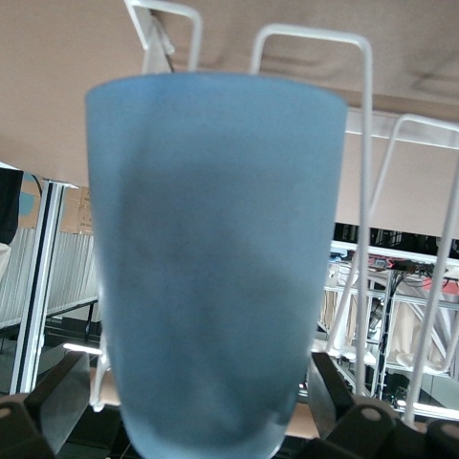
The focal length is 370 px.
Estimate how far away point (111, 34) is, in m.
0.19
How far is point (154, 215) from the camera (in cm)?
9.4
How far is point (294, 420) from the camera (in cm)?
16.3
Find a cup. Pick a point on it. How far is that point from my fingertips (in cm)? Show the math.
Where the fingertips would meet: pixel (198, 373), depth ≈ 16.4 cm
Cup: pixel (208, 259), depth ≈ 9.5 cm
Forward = object depth - fingertip depth = 9.5 - 16.4 = -6.9 cm
Right of the fingertips ≈ 0.7 cm
Down from the fingertips ≈ -5.6 cm
Total distance = √(forward² + right² + down²) = √((-6.9)² + 0.7² + (-5.6)²) = 8.9 cm
